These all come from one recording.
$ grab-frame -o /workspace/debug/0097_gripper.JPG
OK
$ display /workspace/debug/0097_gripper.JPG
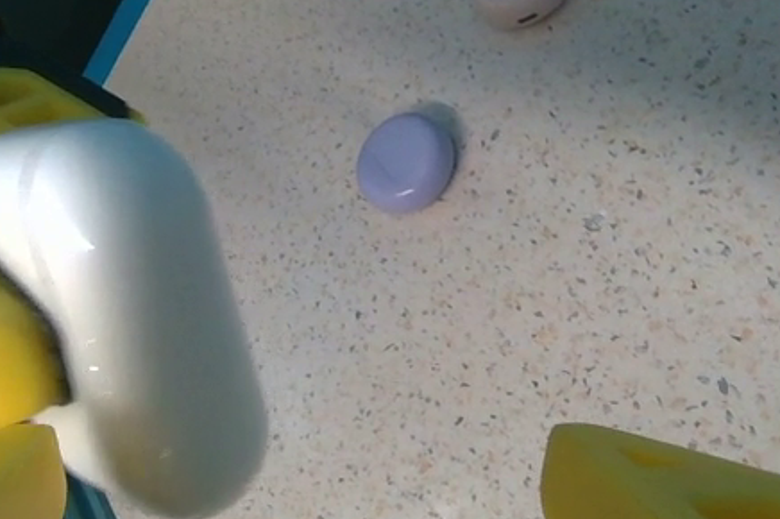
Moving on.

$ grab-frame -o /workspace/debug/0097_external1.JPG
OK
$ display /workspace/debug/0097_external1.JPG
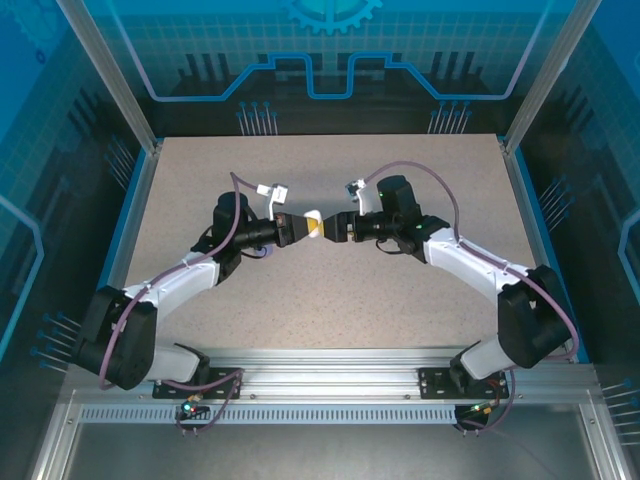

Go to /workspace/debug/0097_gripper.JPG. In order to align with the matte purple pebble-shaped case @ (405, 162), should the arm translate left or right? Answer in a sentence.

To line up with the matte purple pebble-shaped case @ (405, 162), the gripper must shift right.

